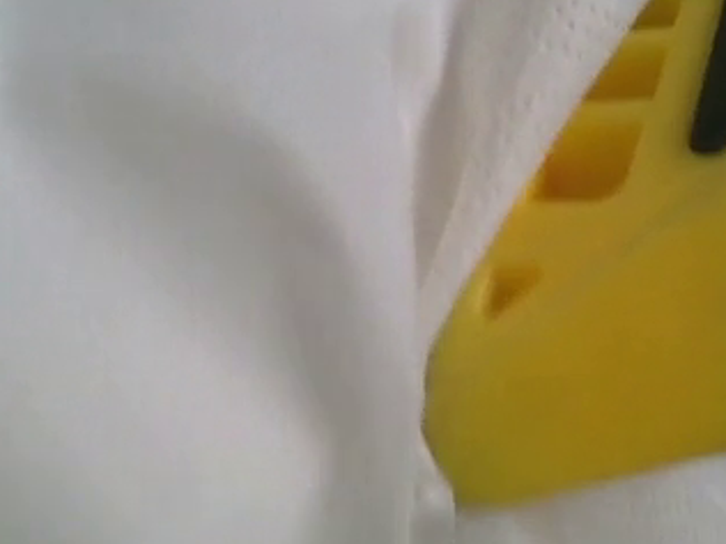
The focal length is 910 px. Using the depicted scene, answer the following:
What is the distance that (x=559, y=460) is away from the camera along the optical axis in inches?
3.42

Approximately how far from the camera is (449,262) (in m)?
0.08

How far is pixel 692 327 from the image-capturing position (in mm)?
83

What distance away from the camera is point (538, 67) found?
87 millimetres

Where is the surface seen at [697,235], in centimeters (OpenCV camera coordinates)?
(3.0, -0.3, 7.9)

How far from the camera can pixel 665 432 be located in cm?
8.7

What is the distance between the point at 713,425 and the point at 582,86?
1.42 inches

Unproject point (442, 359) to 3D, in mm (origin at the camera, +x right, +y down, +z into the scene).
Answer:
(7, 8, 81)

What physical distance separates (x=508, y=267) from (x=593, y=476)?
0.02 metres

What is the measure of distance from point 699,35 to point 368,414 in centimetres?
5.1

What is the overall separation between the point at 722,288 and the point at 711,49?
2.4cm

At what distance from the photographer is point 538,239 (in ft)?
0.27

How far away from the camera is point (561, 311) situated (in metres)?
0.08

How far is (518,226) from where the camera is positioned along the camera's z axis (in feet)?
0.28

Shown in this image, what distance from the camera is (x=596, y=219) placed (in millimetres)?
81

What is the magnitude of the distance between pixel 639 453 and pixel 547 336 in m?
0.02

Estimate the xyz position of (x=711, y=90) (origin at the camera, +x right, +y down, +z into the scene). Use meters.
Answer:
(0.033, -0.017, 0.084)
